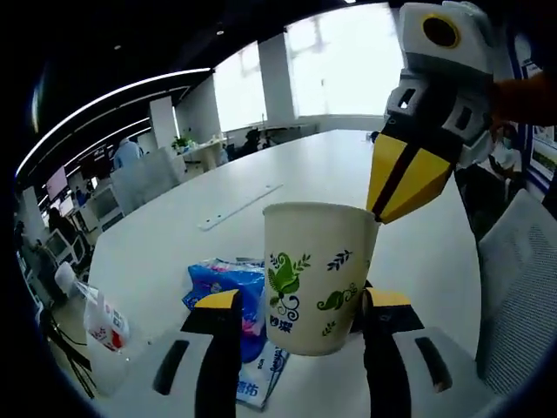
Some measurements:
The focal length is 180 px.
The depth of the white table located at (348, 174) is 0.61 metres.
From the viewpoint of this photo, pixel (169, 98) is 3.76 metres away.
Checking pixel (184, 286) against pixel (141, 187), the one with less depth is pixel (184, 286).
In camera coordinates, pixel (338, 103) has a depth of 2.22 metres.
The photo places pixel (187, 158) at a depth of 4.75 metres.
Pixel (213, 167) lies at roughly 3.58 metres from the camera.
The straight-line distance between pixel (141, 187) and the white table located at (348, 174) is 1.16 metres.
